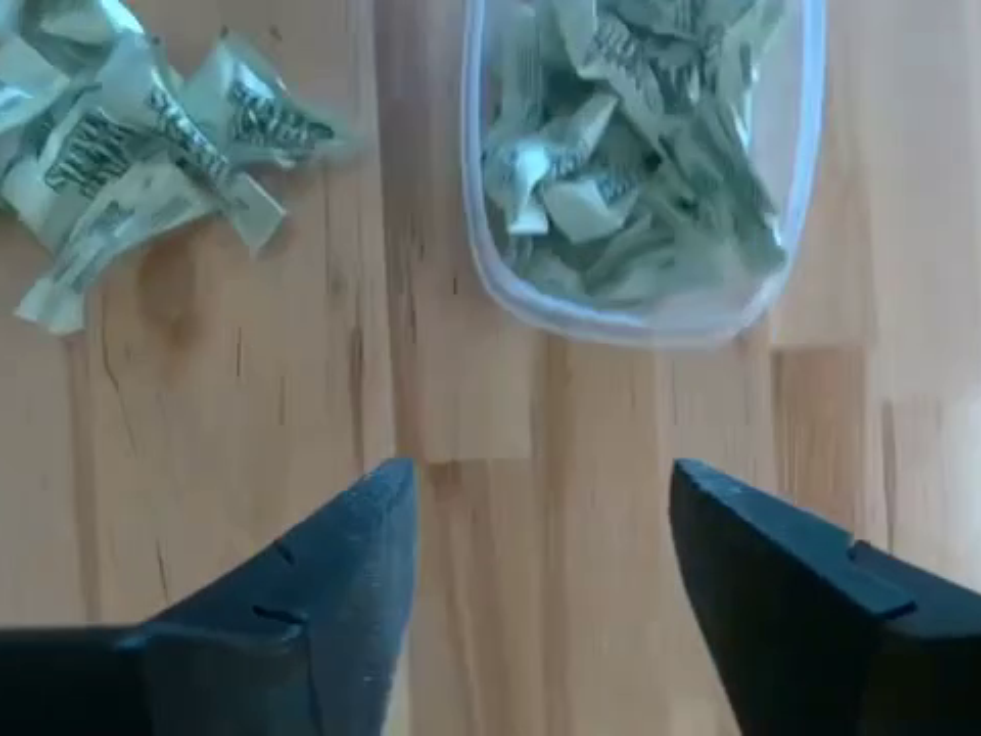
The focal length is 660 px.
### Given a maximum jaw aperture of 0.5 inches, is the pale green packet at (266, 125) too wide to be grasped between the jaws?
Yes.

### In the photo, is the pale green packet further right or further left than the container at (697, 317)?
Left.

### To land on the pale green packet, should the container at (697, 317) move up or down on screen?
Up.

